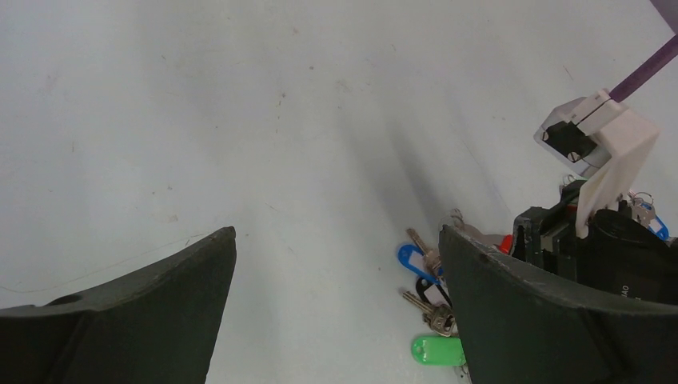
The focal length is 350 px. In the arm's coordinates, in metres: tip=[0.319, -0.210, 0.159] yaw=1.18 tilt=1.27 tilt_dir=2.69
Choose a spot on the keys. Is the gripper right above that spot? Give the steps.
Keys: pixel (430, 316)
Spot straight below the gripper: (303, 282)
Error right in the picture ≈ 0.111 m
Error up in the picture ≈ -0.026 m
Picture right, in the arm's axes = (cos(yaw), sin(yaw)) = (cos(1.18), sin(1.18)) = (0.381, 0.925)
Picture up, in the arm's axes = (-sin(yaw), cos(yaw)) = (-0.925, 0.381)
Move = error right · picture right + error up · picture up = 0.111 · (0.381, 0.925) + (-0.026) · (-0.925, 0.381) = (0.066, 0.093) m
Goal = tip + move = (0.319, -0.210) + (0.066, 0.093) = (0.385, -0.117) m
Distance to move = √(0.066² + 0.093²) = 0.114 m
Lined up (within 0.02 m)? 0.114 ≥ 0.02, so no
